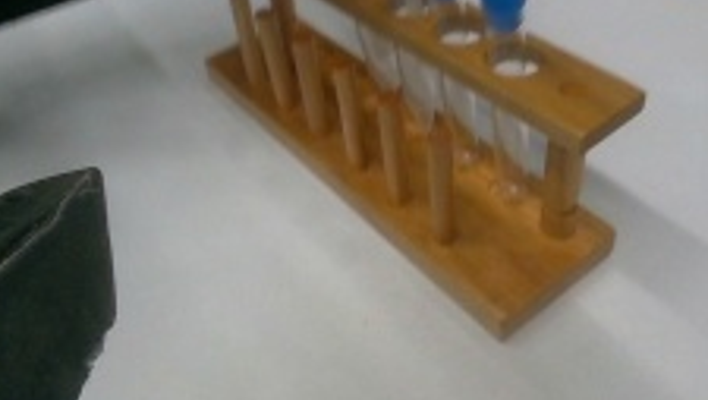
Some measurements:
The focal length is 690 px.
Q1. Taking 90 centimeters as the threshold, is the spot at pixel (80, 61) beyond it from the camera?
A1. no

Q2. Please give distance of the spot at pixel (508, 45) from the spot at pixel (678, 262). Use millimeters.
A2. 122 millimeters

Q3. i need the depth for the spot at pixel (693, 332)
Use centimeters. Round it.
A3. 26 centimeters

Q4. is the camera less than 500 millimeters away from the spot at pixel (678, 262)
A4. yes

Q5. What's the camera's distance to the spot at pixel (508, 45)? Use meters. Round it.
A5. 0.24 meters

